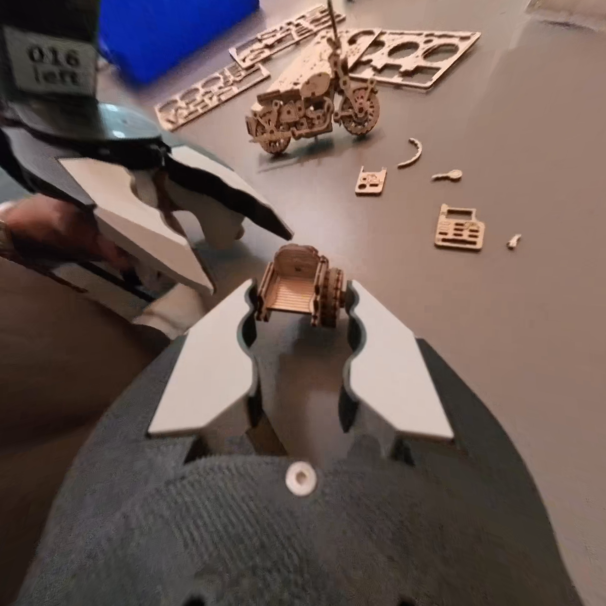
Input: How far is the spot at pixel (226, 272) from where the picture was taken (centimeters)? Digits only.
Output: 21.5
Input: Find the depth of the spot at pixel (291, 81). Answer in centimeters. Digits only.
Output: 31.8
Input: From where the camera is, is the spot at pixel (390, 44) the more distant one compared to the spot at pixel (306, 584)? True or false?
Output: True
